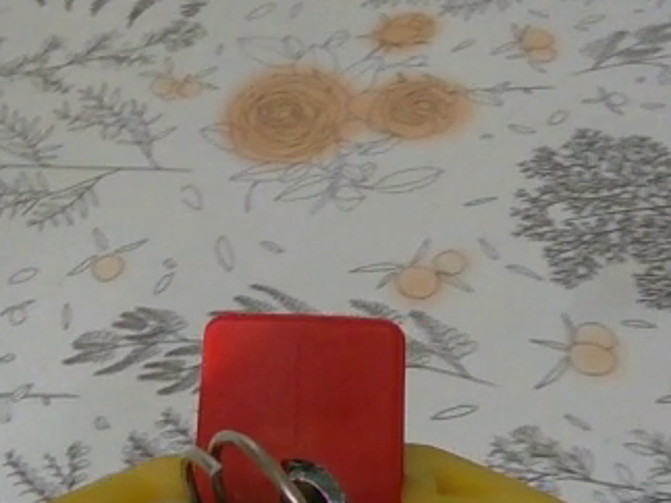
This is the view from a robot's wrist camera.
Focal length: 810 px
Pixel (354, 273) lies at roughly 22.8 cm from the camera.
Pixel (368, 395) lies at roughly 7.9 cm from the camera.
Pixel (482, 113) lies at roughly 26.0 cm from the camera.
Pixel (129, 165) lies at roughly 25.9 cm from the camera.
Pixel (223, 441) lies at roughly 7.7 cm from the camera.
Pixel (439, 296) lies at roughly 22.2 cm from the camera.
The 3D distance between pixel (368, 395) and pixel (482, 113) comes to 19.5 cm.
